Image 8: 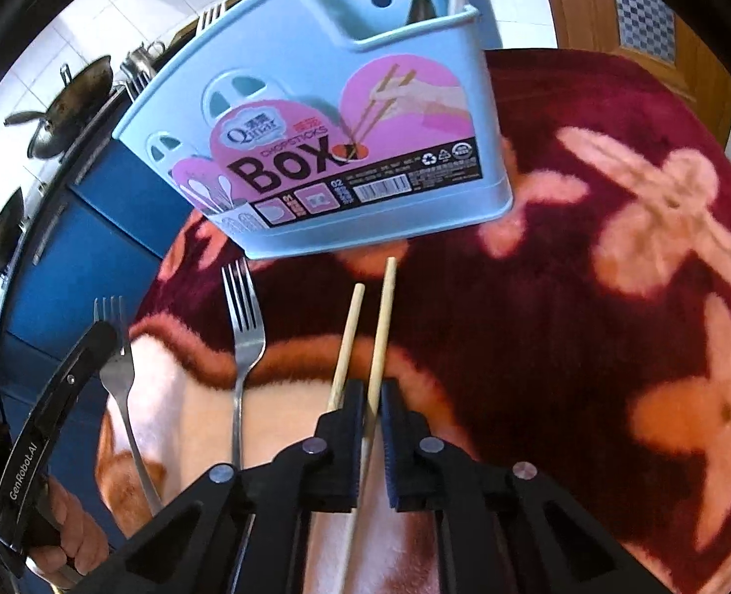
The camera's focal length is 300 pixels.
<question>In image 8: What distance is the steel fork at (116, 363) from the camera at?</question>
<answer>121mm</answer>
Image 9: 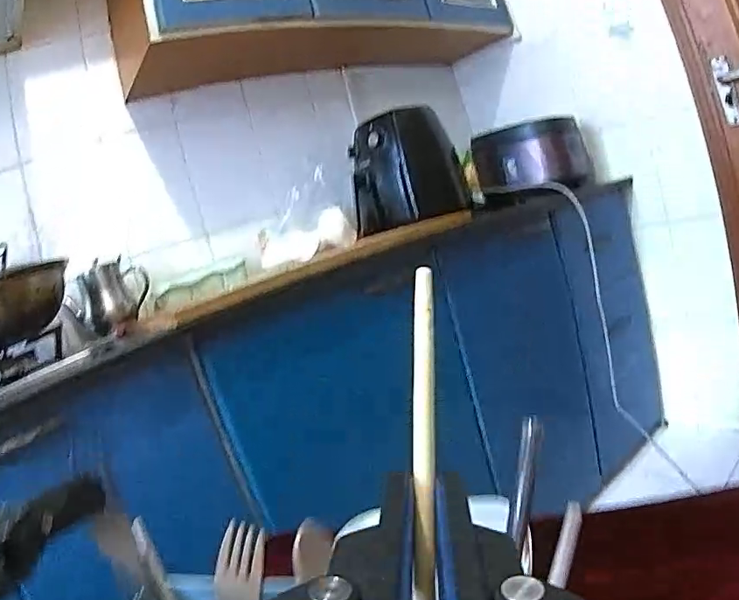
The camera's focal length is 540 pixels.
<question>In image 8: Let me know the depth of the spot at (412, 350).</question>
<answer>123mm</answer>
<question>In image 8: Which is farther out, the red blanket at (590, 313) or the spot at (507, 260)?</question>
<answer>the spot at (507, 260)</answer>
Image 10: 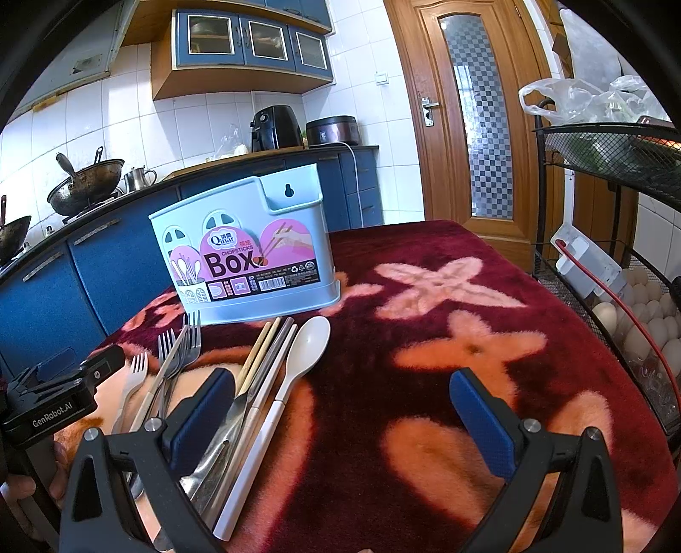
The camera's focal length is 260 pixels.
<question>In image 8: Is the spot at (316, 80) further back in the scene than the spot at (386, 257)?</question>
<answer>no</answer>
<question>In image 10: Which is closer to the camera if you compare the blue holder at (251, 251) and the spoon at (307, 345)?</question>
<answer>the spoon</answer>
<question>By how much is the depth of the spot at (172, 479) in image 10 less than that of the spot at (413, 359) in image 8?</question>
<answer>79mm</answer>
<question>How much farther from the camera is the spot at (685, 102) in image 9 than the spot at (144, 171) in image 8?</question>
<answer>704mm</answer>
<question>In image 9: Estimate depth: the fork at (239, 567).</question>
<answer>218mm</answer>
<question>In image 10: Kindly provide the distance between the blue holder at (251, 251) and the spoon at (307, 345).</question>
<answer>111mm</answer>
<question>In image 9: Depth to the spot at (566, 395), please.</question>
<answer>1180mm</answer>
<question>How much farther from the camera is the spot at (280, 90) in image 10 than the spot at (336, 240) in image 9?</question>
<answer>199mm</answer>
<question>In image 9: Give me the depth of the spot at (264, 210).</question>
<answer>1333mm</answer>
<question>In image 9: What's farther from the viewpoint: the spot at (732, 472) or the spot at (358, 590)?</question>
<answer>the spot at (732, 472)</answer>
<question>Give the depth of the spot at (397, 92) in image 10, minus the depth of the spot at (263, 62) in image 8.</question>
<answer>1096mm</answer>
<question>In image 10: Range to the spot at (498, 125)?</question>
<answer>979mm</answer>
